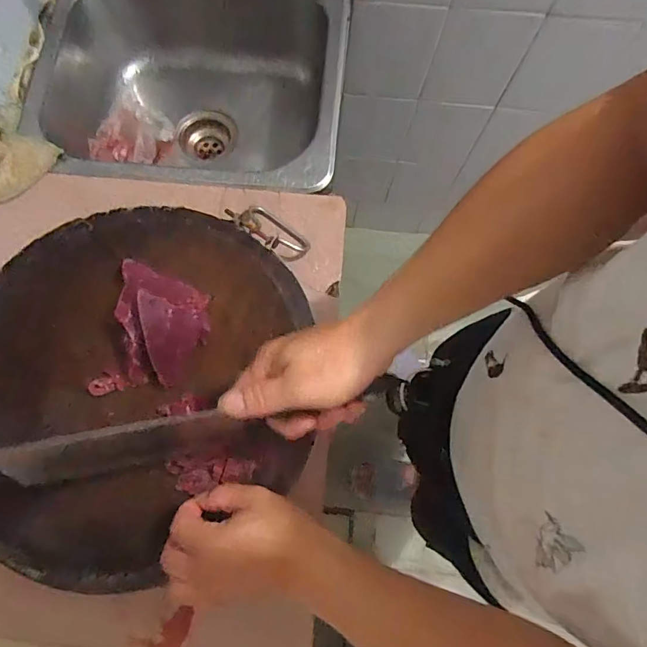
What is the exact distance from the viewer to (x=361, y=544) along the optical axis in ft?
3.908

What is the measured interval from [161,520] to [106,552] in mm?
56

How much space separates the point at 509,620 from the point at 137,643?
334 mm

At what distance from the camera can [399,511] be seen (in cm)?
123.0

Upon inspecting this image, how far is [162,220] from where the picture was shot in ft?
1.621

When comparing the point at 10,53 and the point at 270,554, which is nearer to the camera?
the point at 270,554

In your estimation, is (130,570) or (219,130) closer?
(130,570)

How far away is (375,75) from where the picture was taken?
841 mm

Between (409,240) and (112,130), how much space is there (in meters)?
0.892

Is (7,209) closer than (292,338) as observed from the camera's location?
No

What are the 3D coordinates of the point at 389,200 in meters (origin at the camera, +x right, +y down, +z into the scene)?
(0.168, -0.318, 1.192)

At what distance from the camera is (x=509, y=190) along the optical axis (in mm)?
311

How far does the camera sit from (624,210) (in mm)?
319

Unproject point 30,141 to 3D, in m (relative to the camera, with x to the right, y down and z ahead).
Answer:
(-0.367, -0.228, 0.558)

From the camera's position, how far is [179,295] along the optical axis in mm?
460

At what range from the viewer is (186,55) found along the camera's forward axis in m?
0.726

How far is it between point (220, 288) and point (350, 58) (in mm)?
559

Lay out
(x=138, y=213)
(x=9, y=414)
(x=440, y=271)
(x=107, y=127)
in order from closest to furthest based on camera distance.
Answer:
1. (x=440, y=271)
2. (x=9, y=414)
3. (x=138, y=213)
4. (x=107, y=127)

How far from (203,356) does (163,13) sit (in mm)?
555

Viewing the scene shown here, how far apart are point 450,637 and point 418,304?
223mm

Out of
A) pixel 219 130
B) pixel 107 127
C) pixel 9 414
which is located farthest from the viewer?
pixel 219 130

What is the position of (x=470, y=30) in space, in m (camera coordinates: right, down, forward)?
(0.235, -0.469, 0.743)

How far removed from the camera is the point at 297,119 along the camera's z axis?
30.77 inches
